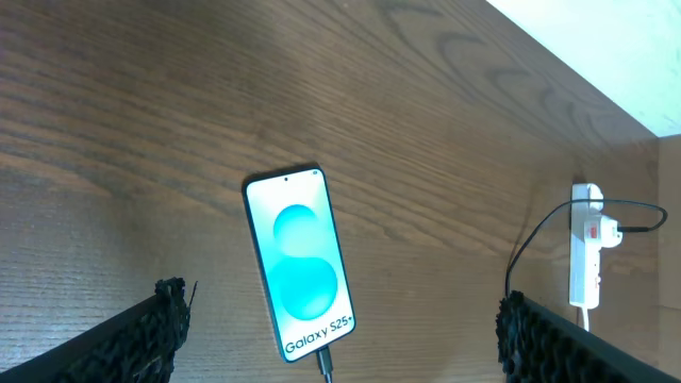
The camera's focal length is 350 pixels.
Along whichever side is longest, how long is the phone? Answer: 15.9 cm
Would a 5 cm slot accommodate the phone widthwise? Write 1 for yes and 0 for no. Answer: 0
